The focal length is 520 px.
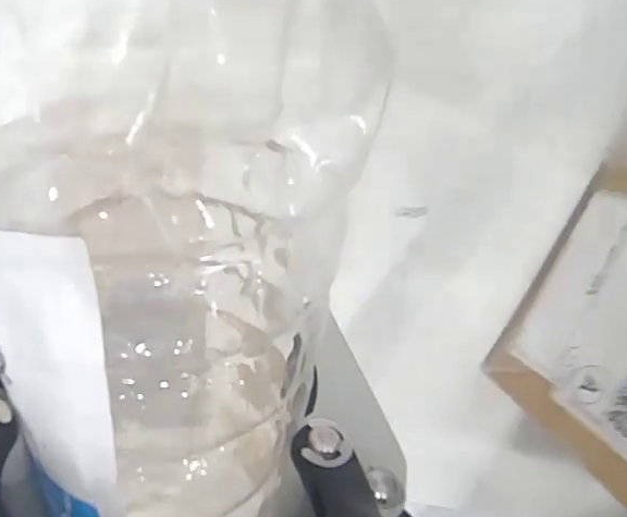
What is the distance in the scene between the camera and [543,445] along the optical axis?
310mm

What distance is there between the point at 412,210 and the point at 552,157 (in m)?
0.059

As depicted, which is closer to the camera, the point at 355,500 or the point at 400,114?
the point at 355,500

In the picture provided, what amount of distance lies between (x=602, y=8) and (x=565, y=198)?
0.237 ft

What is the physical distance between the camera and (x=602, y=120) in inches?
9.61

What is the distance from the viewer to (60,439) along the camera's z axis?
0.215ft

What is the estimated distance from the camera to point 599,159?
25.1 centimetres

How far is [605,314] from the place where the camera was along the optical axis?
8.99 inches

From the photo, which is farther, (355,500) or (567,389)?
(567,389)

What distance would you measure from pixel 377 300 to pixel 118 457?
0.186 metres

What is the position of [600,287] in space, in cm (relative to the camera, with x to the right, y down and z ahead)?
(10.8, 1.2, 23.3)

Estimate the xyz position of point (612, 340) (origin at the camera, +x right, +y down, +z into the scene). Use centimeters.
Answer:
(10.8, 3.1, 22.2)

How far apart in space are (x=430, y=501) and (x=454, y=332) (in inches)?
4.30

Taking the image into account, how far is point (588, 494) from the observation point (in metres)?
0.336

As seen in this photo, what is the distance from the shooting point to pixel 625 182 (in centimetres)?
23.7

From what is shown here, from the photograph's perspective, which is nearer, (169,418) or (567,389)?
(169,418)

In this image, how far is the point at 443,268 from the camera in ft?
0.820

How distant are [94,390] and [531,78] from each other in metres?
0.214

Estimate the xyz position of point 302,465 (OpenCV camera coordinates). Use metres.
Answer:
(-0.001, 0.036, 0.089)

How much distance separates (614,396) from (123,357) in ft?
0.662

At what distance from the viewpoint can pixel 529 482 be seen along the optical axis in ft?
1.047
